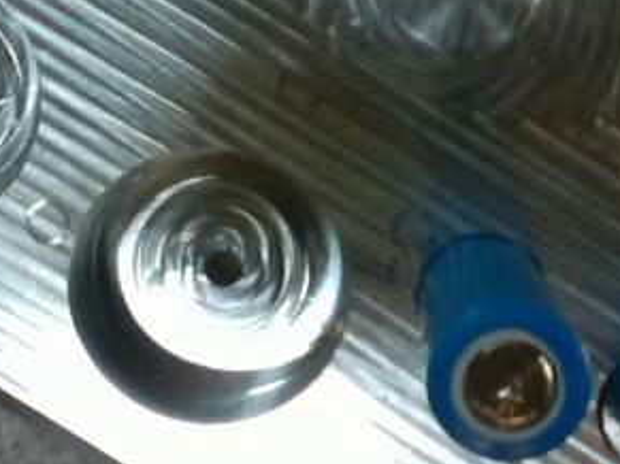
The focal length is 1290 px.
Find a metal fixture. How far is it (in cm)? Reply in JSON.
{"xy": [207, 262], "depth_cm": 18.6}
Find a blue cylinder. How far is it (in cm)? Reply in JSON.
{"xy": [510, 375], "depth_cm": 14.3}
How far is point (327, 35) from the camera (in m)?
0.18
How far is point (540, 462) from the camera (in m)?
0.18
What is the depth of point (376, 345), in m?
0.18
